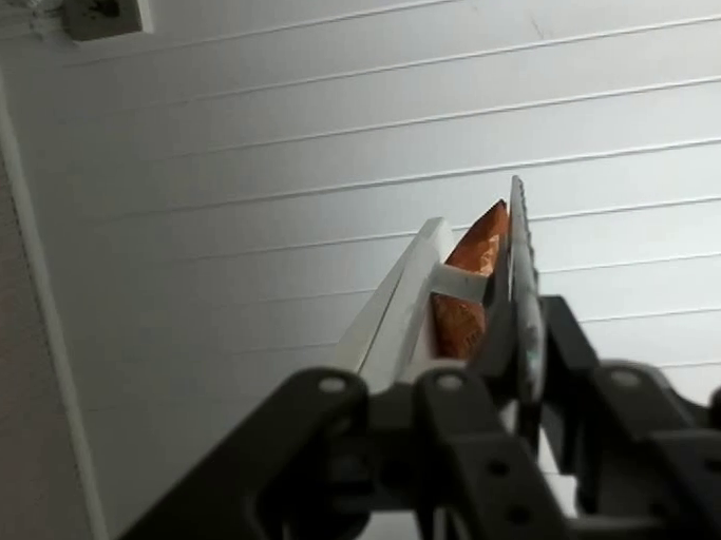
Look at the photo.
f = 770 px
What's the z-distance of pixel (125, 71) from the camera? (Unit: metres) 1.206 m
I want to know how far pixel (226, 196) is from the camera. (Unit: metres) 1.234 m
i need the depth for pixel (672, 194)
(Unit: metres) 1.107 m
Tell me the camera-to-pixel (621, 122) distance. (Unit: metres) 1.098 m
